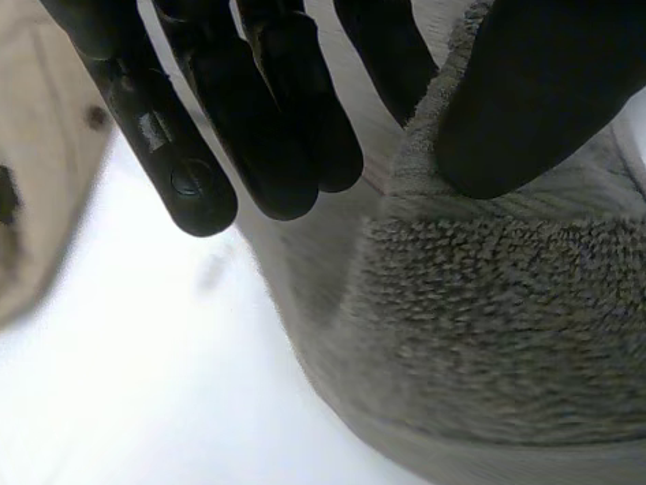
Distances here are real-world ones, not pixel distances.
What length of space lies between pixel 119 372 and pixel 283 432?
0.116 meters

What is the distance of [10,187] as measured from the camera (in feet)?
1.303

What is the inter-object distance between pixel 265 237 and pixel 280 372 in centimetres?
6.2

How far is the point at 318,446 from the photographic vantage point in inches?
8.05

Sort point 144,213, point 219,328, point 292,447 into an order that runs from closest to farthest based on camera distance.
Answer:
point 292,447 < point 219,328 < point 144,213

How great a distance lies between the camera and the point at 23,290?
13.78 inches

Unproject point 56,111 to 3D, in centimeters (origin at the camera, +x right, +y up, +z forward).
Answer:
(-16.7, 8.3, 33.9)

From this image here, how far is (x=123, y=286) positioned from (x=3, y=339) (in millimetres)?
134

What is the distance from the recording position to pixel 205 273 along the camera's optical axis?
0.268m

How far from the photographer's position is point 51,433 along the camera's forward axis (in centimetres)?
30.6

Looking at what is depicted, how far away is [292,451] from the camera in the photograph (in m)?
0.210

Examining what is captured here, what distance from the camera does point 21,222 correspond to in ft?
1.270

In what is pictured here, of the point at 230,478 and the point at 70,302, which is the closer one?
the point at 230,478

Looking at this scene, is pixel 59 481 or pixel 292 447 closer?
pixel 292 447

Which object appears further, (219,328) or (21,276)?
(21,276)

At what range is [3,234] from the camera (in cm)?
36.1

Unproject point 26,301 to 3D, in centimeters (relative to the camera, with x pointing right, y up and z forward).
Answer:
(-19.1, -3.8, 35.2)

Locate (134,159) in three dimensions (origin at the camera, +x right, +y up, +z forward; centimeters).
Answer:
(-12.0, 5.4, 34.5)

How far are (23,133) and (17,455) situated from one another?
0.191 meters

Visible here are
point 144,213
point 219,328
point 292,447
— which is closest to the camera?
point 292,447

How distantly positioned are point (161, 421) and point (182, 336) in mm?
40

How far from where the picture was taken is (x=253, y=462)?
0.219m

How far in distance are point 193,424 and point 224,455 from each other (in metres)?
0.024
